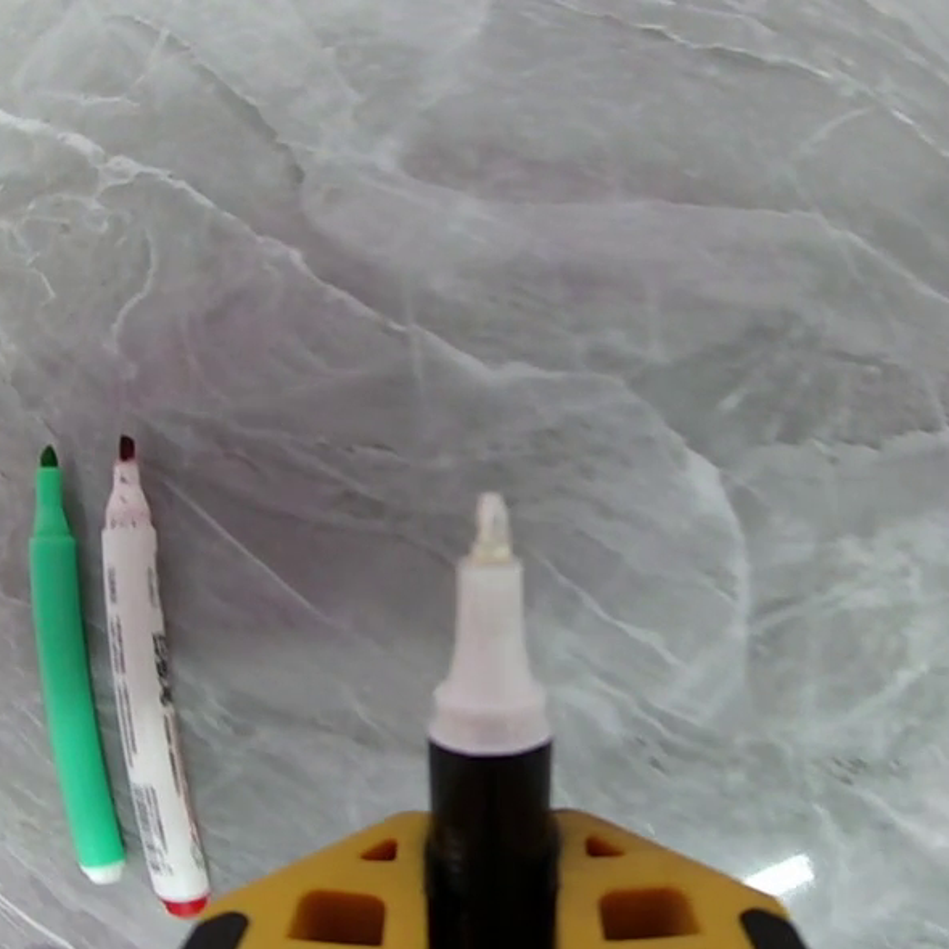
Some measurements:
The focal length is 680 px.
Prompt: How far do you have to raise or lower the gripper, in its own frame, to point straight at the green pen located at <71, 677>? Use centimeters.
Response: In the gripper frame, the vertical correction needed to align with the green pen located at <71, 677> is 2.3 cm down.

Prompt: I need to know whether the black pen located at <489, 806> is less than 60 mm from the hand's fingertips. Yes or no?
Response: yes

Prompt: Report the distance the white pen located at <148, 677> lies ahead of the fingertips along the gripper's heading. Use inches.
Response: The axial distance from the jaws to the white pen located at <148, 677> is 2.1 in.

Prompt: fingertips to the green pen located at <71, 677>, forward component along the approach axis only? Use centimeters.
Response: The green pen located at <71, 677> lies ahead of the gripper tips, along the gripper axis, by 5.3 cm.

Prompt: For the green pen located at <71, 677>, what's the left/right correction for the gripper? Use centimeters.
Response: Measured sideways from the fingers, the position of the green pen located at <71, 677> is 11.6 cm to the left.

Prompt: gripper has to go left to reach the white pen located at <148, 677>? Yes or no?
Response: yes

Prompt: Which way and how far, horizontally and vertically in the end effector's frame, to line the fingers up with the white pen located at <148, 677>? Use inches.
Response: To line the gripper up with the white pen located at <148, 677> in its own frame, it should move 3.5 in to the left and 0.8 in down.

